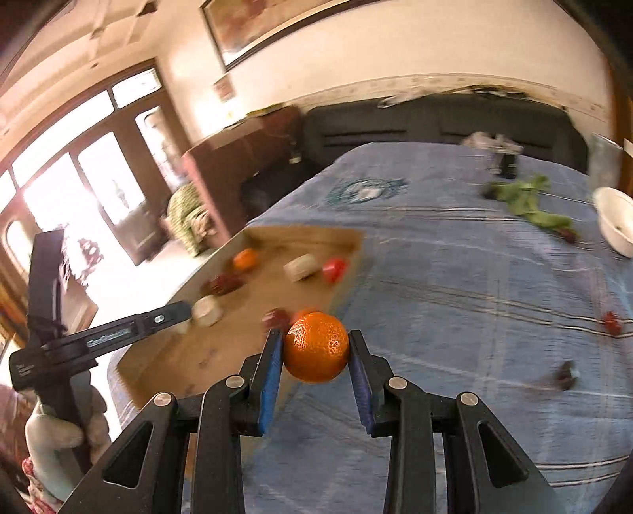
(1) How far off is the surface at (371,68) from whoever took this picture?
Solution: About 1.13m.
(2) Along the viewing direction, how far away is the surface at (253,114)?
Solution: About 1.45m.
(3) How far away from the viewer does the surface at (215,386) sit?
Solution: About 0.07m.
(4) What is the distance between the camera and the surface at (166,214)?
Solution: About 2.21m.
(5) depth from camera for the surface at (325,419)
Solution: About 0.17m.
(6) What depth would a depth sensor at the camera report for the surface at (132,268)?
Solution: About 2.64m.
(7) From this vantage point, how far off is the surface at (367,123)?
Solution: About 1.22m.
